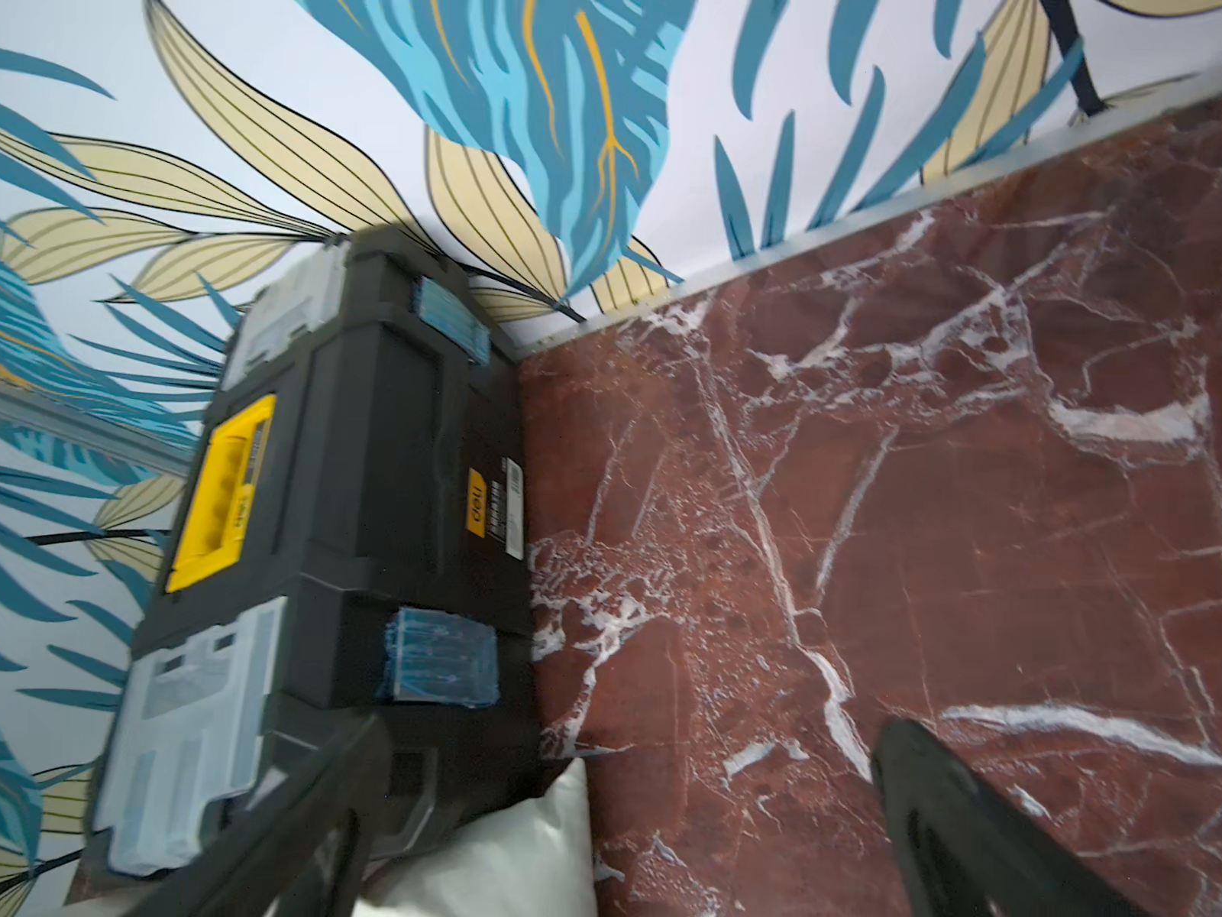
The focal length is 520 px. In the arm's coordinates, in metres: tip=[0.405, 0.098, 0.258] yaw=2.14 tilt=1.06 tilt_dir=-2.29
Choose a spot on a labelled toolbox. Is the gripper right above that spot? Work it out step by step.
Labelled toolbox: pixel (343, 587)
Going straight down, the gripper lands at: (829, 764)
Error right in the picture ≈ -0.206 m
Error up in the picture ≈ 0.072 m
Picture right, in the arm's axes = (cos(yaw), sin(yaw)) = (cos(2.14), sin(2.14)) = (-0.539, 0.842)
Picture up, in the arm's axes = (-sin(yaw), cos(yaw)) = (-0.842, -0.539)
Move = error right · picture right + error up · picture up = -0.206 · (-0.539, 0.842) + 0.072 · (-0.842, -0.539) = (0.050, -0.212) m
New position = tip + move = (0.405, 0.098) + (0.050, -0.212) = (0.455, -0.114) m
Distance to move = √(0.050² + (-0.212)²) = 0.218 m
Lined up (within 0.02 m)? 0.218 ≥ 0.02, so no
